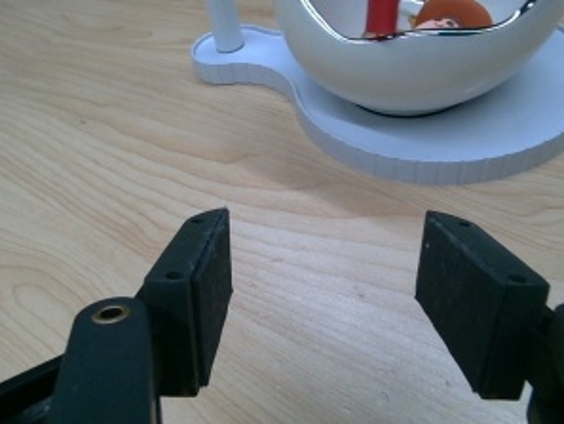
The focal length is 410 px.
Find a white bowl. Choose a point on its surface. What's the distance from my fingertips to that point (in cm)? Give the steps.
Where the fingertips would meet: pixel (324, 252), depth ~ 11.2 cm
White bowl: pixel (414, 73), depth ~ 17.0 cm
Ahead = object depth - fingertip depth = 17.0 - 11.2 = 5.8 cm
Right of the fingertips ~ 4.2 cm
Down from the fingertips ~ -7.0 cm
Straight-line distance = sqrt(ahead**2 + right**2 + down**2) = sqrt(5.8**2 + 4.2**2 + (-7.0)**2) = 10.0 cm
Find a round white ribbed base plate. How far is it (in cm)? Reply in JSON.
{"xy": [488, 137], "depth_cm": 19.8}
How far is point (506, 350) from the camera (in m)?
0.075
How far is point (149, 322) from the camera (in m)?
0.073
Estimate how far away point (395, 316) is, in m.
0.164
